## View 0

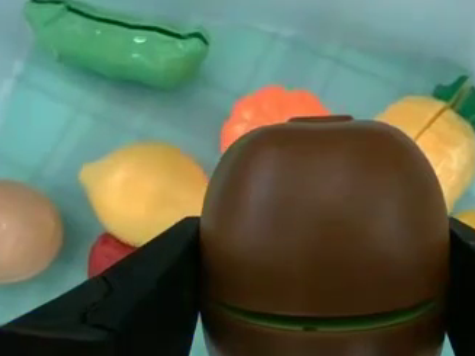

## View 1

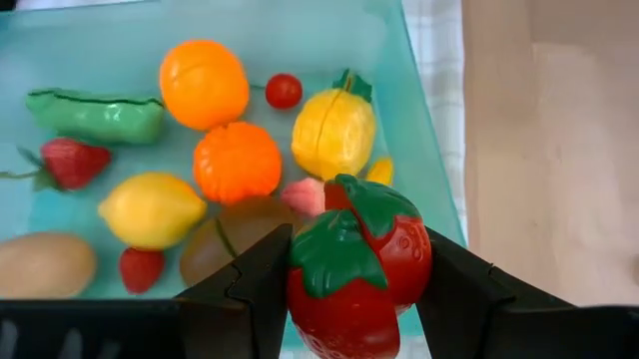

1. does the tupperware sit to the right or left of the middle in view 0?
right
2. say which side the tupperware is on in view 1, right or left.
left
